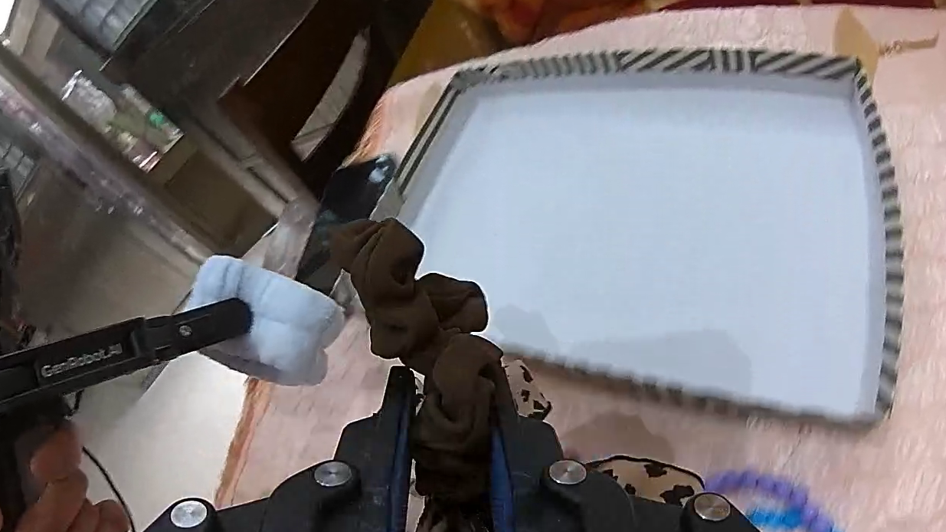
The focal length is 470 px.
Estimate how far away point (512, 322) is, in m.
0.273
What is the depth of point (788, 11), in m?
0.246
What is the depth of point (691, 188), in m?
0.253
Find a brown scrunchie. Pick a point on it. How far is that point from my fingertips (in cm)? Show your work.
Where the fingertips would meet: pixel (441, 391), depth ≈ 12.9 cm
Brown scrunchie: pixel (422, 321), depth ≈ 10.8 cm
Forward = object depth − fingertip depth = 10.8 − 12.9 = -2.1 cm
Right of the fingertips ≈ -0.5 cm
Down from the fingertips ≈ -2.3 cm
Straight-line distance = √(forward² + right² + down²) = √((-2.1)² + (-0.5)² + (-2.3)²) = 3.2 cm
